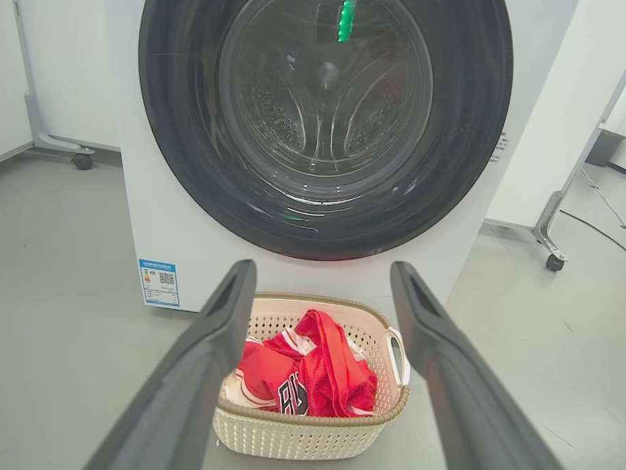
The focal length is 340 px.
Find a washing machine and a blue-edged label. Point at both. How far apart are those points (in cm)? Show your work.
Washing machine: at (324, 91), depth ~ 51.5 cm
Blue-edged label: at (158, 272), depth ~ 63.6 cm
Difference in the image plane ~ 42.8 cm
Depth difference = 63.6 - 51.5 = 12.1 cm
Straight-line distance = sqrt(difference in the image plane**2 + depth difference**2) = sqrt(42.8**2 + 12.1**2) = 44.5 cm
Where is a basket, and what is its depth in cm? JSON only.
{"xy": [269, 434], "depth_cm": 41.3}
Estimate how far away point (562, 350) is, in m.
0.837
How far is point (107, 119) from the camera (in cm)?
104.1
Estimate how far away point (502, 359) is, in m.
0.760
